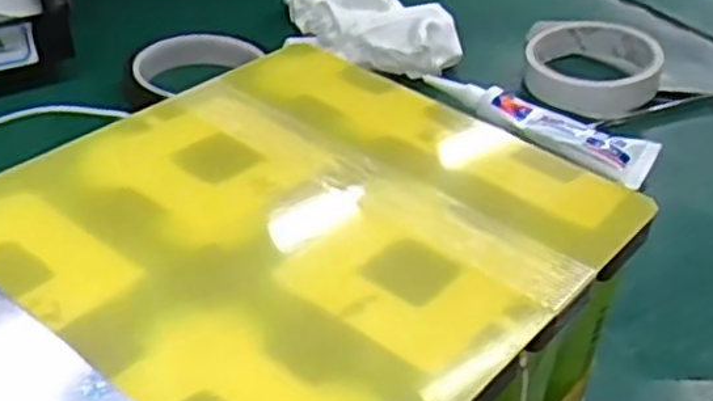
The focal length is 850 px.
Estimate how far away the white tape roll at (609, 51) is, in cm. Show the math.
Edges: (524, 70), (663, 70)
Real span ≈ 9.3 cm
Apparent span = 663 - 524 = 139 px
Depth = focal length × real span / apparent span = 850 × 9.3 / 139 = 56.9 cm
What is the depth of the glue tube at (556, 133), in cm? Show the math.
Edges: (423, 83), (654, 164)
Real span ≈ 14.7 cm
Apparent span = √((654 - 423)² + (164 - 83)²) = 245 px
Depth = focal length × real span / apparent span = 850 × 14.7 / 245 = 51.0 cm
